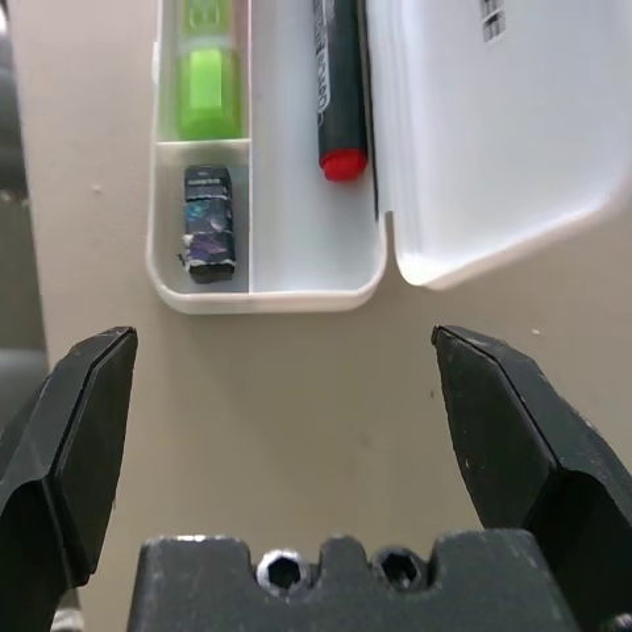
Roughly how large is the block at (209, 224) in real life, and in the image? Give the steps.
Physical size ≈ 4.4 cm
Edge pixels: (209, 166), (209, 282)
Size in pixels = 282 − 166 = 116 px
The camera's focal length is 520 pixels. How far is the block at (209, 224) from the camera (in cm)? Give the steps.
Distance = focal length × physical size ÷ size in pixels = 520 × 4.4 ÷ 116 = 19.7 cm
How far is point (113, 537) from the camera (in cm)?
18.0
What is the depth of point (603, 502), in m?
0.073
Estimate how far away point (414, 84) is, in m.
0.183
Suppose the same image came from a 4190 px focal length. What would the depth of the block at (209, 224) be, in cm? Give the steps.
Distance = focal length × physical size ÷ size in pixels = 4190 × 4.4 ÷ 116 = 158.9 cm
